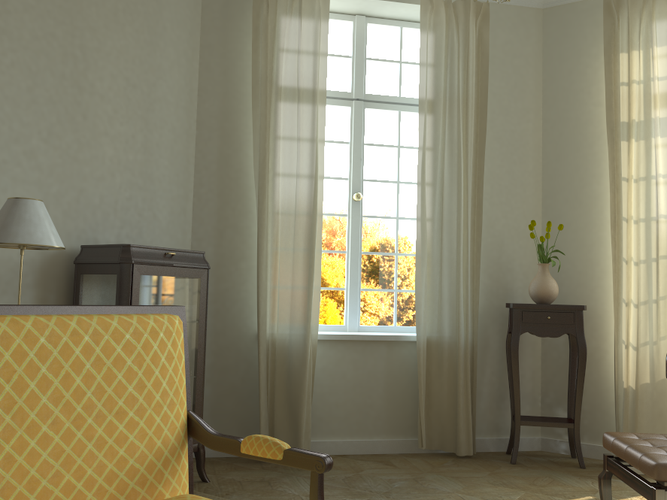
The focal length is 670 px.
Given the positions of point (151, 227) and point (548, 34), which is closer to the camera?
point (151, 227)

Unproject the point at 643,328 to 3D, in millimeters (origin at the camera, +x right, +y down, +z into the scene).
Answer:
(2144, 546, 4614)

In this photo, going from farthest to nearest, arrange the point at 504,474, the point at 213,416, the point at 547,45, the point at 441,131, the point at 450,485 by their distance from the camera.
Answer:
the point at 547,45 > the point at 441,131 > the point at 213,416 > the point at 504,474 > the point at 450,485

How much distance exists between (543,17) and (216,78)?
2669 mm

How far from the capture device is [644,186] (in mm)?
4673

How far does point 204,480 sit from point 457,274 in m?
2.23

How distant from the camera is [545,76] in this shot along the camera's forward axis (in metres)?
5.31

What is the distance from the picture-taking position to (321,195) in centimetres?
473

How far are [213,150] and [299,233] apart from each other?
2.88 feet

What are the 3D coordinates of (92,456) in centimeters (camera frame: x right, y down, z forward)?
(-62, 53, 173)

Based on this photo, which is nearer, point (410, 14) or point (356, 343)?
point (356, 343)

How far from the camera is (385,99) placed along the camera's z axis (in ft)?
17.6

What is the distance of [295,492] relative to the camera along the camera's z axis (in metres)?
3.85

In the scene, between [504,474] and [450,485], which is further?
[504,474]

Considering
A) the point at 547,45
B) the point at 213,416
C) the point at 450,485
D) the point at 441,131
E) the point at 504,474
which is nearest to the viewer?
the point at 450,485

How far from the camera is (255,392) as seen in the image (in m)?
4.72

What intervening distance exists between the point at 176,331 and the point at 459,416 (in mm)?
3196

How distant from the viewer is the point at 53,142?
3.81 meters

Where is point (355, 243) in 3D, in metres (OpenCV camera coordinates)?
(0.17, -0.05, 5.22)

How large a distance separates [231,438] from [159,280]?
6.30ft

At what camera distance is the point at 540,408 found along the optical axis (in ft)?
16.9

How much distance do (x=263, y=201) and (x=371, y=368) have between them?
4.78 feet

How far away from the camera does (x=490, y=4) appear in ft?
17.3
